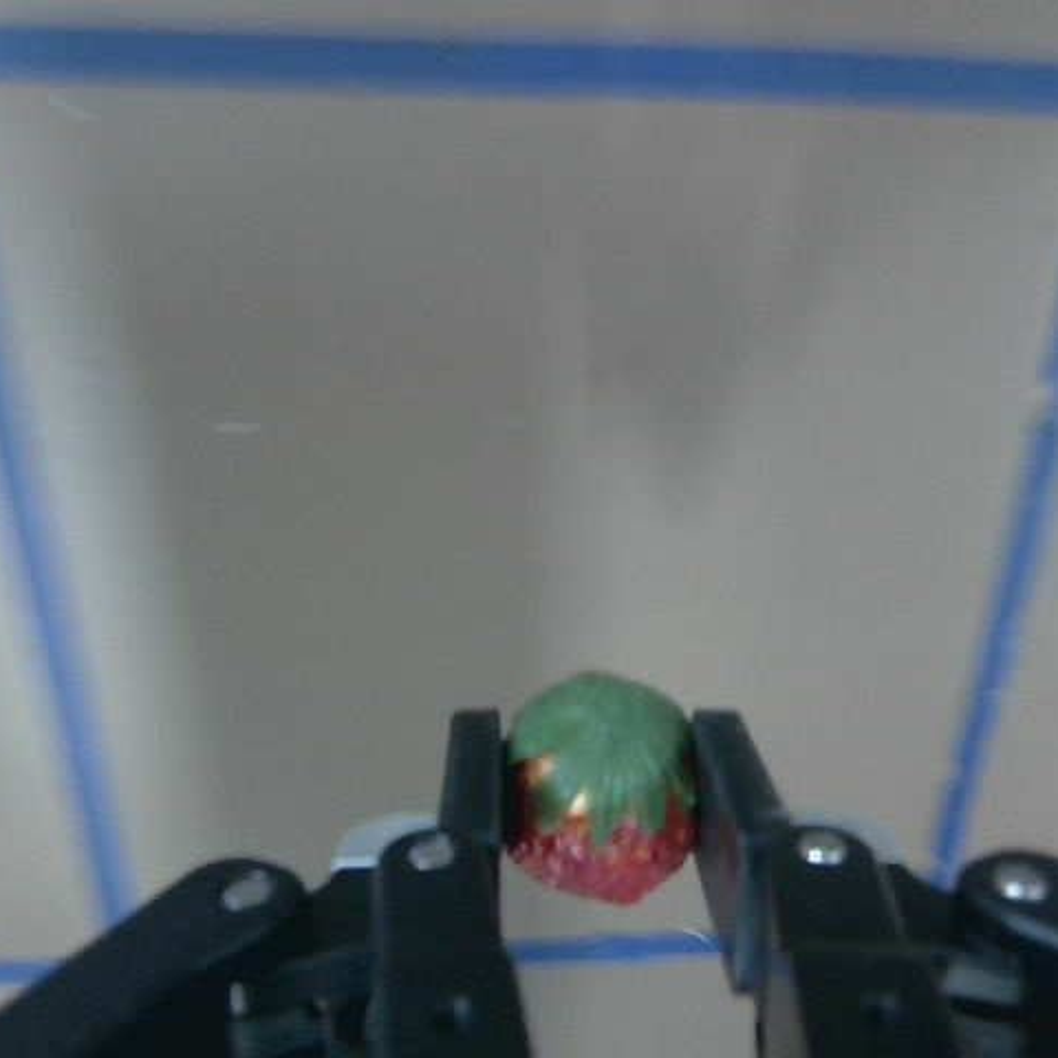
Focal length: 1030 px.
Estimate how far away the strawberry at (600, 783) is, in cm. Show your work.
Actual size: about 3.1 cm
Endpoints: (600, 673), (600, 898)
Size in pixels = 898 - 673 = 225 px
Depth = focal length * actual size / size in pixels = 1030 * 3.1 / 225 = 14.2 cm
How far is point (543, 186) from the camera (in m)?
0.197
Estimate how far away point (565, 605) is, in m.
0.241
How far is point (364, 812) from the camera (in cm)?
26.3
